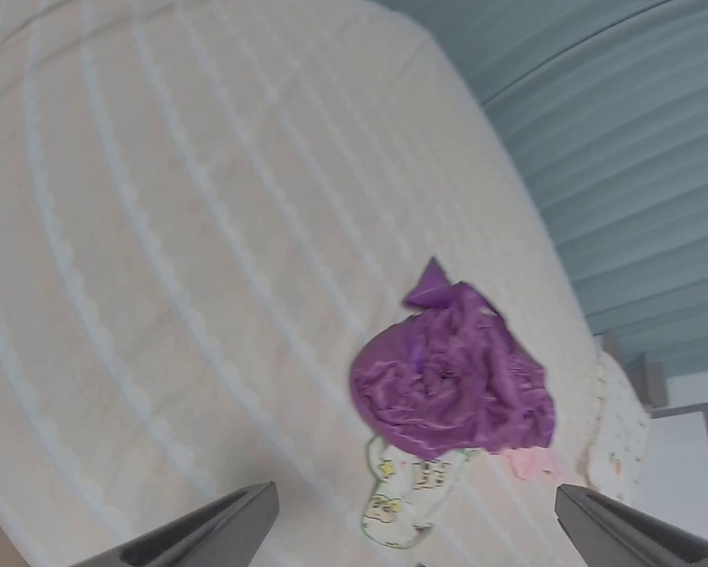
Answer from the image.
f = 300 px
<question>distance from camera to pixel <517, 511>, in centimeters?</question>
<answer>Roughly 39.9cm.</answer>
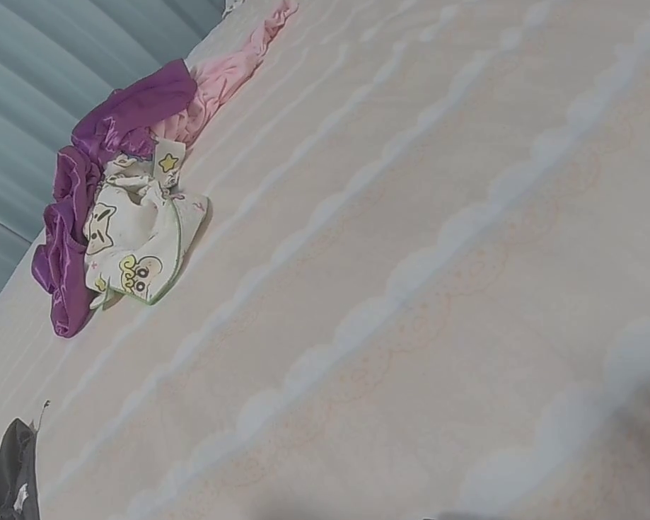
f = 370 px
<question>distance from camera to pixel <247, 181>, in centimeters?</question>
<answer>Roughly 28.7cm.</answer>
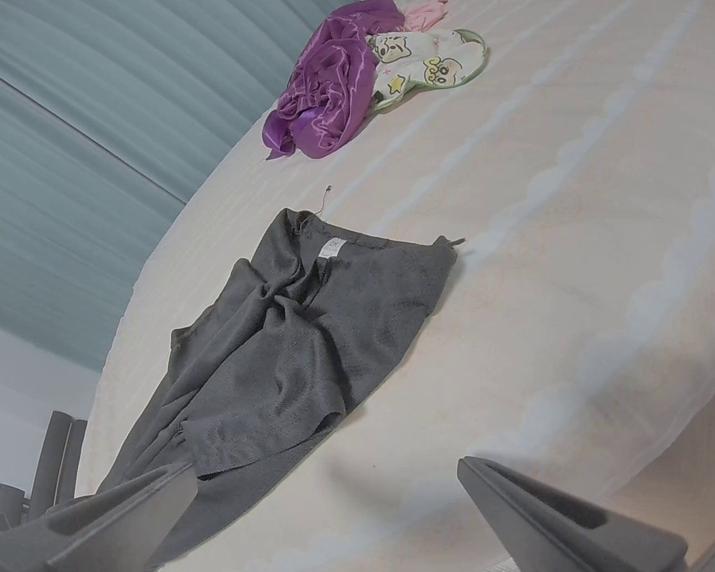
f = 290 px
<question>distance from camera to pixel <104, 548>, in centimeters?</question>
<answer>Roughly 3.1cm.</answer>
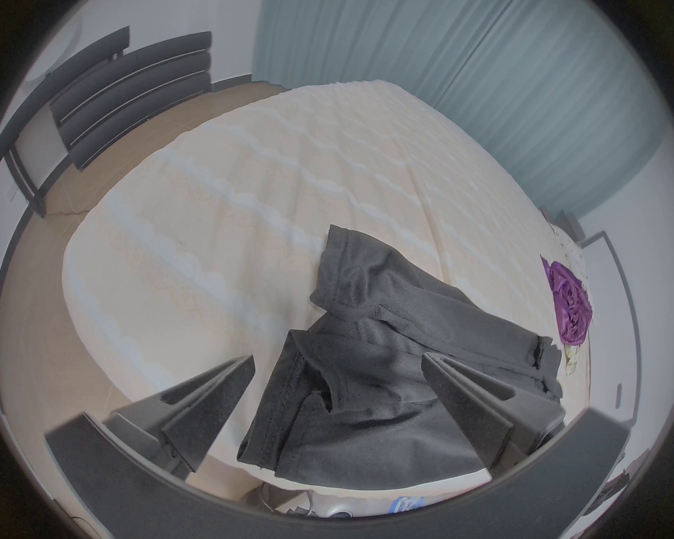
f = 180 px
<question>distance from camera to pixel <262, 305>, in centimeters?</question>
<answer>Roughly 11.8cm.</answer>
